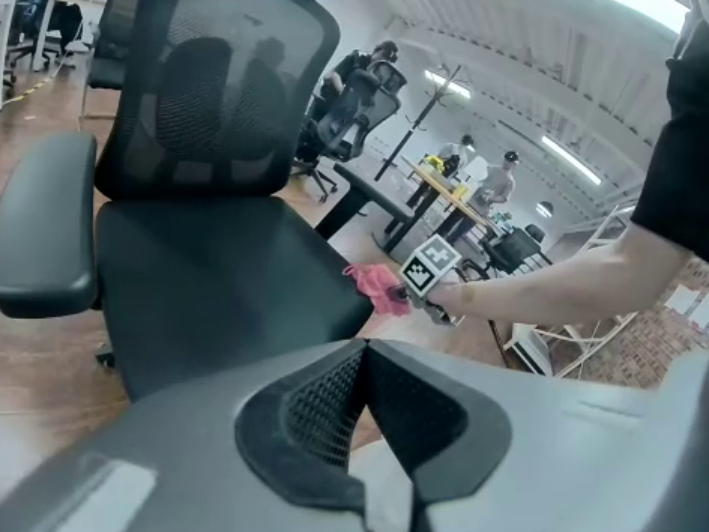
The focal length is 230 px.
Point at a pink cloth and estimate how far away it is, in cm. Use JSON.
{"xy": [374, 277], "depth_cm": 53.5}
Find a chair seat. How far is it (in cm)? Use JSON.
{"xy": [211, 286], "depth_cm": 32.4}
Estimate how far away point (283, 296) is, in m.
0.391
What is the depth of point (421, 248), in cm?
38.8
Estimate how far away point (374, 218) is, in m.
2.286
